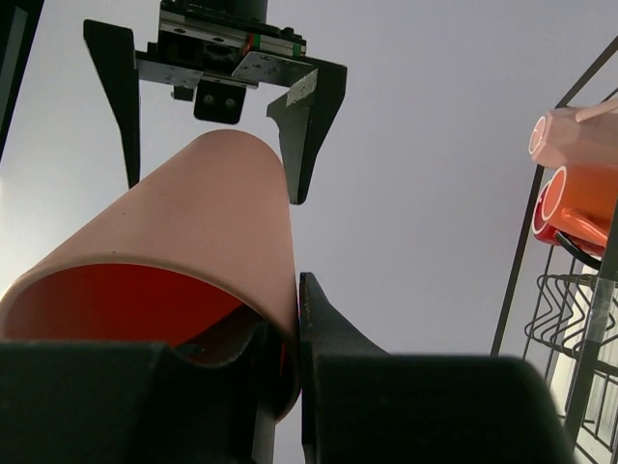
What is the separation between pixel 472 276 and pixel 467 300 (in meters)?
0.039

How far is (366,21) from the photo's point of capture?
0.665 meters

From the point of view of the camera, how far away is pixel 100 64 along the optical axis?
6.96 inches

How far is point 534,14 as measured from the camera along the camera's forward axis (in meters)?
0.599

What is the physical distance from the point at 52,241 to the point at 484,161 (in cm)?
88.5

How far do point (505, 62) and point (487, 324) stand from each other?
0.425 m

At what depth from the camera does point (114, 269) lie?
0.139 meters

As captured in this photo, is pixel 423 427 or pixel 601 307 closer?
pixel 423 427

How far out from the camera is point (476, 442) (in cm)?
2.9

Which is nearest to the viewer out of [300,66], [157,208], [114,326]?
[157,208]

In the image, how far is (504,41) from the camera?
1.997ft

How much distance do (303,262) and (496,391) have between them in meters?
0.650

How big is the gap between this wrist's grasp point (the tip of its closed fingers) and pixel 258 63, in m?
0.137

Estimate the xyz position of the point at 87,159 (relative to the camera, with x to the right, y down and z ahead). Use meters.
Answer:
(-0.473, -0.162, 0.804)

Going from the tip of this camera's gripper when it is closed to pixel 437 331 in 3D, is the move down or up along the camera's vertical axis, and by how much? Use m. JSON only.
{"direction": "down", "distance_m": 0.142}

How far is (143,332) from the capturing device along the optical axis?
14.2 centimetres

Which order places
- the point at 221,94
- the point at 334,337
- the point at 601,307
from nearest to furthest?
the point at 334,337 < the point at 601,307 < the point at 221,94

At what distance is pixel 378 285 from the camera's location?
2.124 feet

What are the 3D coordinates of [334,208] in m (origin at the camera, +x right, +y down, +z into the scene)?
(0.048, -0.046, 0.669)

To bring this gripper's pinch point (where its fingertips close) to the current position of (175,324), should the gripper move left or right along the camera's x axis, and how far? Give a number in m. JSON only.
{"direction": "left", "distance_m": 0.047}

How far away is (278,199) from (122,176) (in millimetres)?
737

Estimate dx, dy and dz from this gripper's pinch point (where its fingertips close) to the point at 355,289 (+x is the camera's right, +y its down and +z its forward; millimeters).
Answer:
(89, 78, 507)

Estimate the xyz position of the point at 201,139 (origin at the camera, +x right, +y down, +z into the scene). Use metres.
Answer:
(-0.051, -0.046, 0.182)

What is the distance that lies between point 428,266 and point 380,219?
110 millimetres

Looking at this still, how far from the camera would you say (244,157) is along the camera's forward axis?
0.167 m

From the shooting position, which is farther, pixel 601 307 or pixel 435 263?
pixel 435 263
